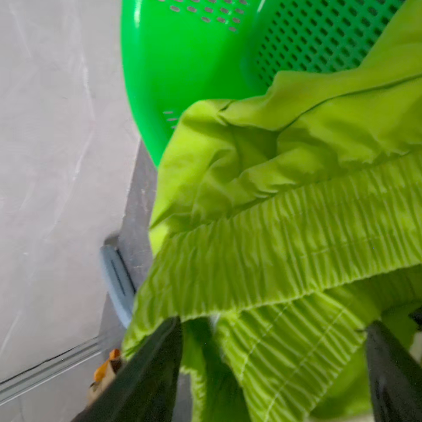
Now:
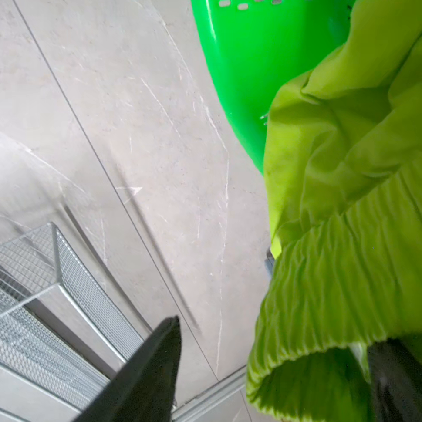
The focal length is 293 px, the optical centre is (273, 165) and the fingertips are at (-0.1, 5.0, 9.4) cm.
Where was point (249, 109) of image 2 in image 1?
[155, 102]
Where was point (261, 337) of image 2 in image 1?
[151, 305]
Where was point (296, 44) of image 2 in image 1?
[210, 65]
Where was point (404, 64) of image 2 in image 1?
[292, 124]
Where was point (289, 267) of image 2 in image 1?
[181, 252]
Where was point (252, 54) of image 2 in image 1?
[170, 53]
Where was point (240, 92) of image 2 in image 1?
[149, 82]
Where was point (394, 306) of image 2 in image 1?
[258, 289]
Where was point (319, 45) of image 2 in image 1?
[229, 74]
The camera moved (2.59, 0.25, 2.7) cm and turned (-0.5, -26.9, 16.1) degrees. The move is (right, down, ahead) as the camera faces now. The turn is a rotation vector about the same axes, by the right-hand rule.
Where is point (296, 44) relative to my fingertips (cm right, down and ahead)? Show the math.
In image 1: (210, 65)
Lens distortion: small, but non-square pixels can throw off triangulation
Depth: about 22.0 cm
Right of the camera: about 1.8 cm
Down from the camera: about -8.5 cm
From the fingertips = (right, down, depth) - fingertips = (1.8, -8.5, 22.0) - (-0.1, 5.0, 9.4) = (1.9, -13.5, 12.6) cm
Between the fingers? no
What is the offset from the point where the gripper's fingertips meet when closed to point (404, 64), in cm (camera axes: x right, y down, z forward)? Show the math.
In image 1: (292, 124)
Lens distortion: small
Without the rotation = (292, 124) rotated by (0.5, 26.9, -16.1) degrees = (429, 90)
Disparity in y = 90 - 64 = 26 px
Pixels from centre = 90 - 165 = -75 px
Depth = (focal length * move down - pixels from centre * move ahead) / disparity = (293 * 0.25 - (-75) * 2.7) / 26 = (73.25 - (-202.5)) / 26 = 275.75 / 26 = 10.6 cm
Right of the camera: about 4.8 cm
Down from the camera: about -3.4 cm
From the fingertips = (right, down, depth) - fingertips = (4.8, -3.4, 10.6) - (-0.1, 5.0, 9.4) = (4.9, -8.4, 1.2) cm
Between the fingers? no
